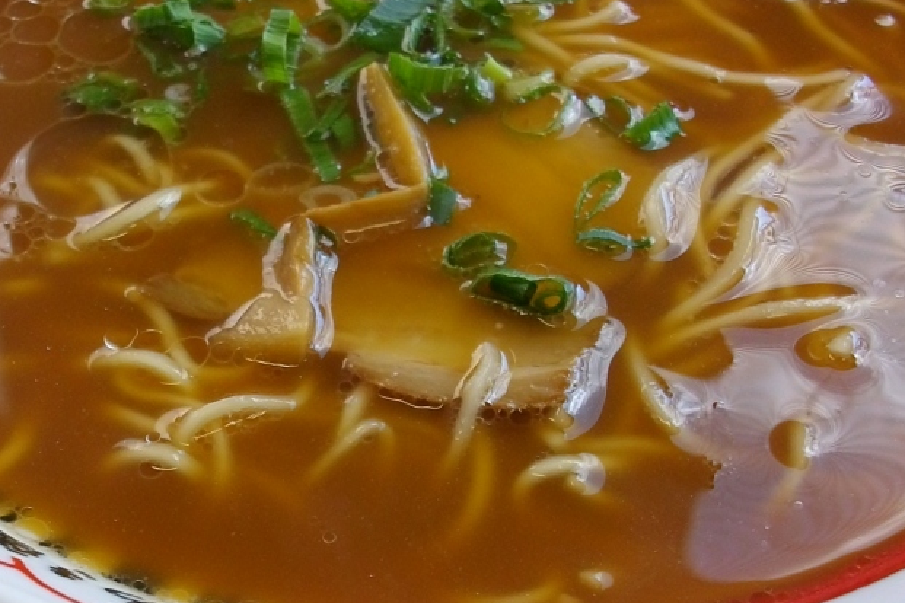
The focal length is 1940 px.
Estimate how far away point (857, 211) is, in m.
0.307
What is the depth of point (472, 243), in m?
0.302
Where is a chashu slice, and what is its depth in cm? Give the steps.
Location: (455, 356)
Edges: (332, 348), (605, 370)
Size in pixels = √((605 - 332)² + (370 - 348)²) = 274 px
True size ≈ 4.1 cm
Depth = focal length · true size / size in pixels = 1940 · 4.1 / 274 = 29.0 cm
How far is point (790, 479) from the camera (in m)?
0.271
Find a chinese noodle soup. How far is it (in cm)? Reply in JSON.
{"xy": [468, 230], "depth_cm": 31.1}
